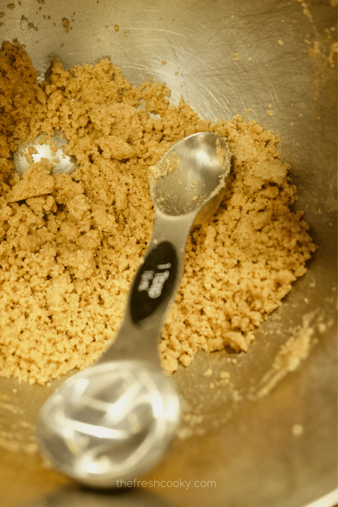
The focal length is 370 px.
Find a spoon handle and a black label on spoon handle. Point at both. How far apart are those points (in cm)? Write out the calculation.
Spoon handle: at (152, 290), depth ≈ 15.7 cm
Black label on spoon handle: at (154, 282), depth ≈ 15.8 cm
Gap in the image plane ≈ 0.4 cm
Depth gap = 15.8 − 15.7 = 0.1 cm
Straight-line distance = √(gap in the image plane² + depth gap²) = √(0.4² + 0.1²) = 0.4 cm
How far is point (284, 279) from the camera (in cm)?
15.9
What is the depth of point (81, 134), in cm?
19.2
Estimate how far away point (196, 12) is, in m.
0.184
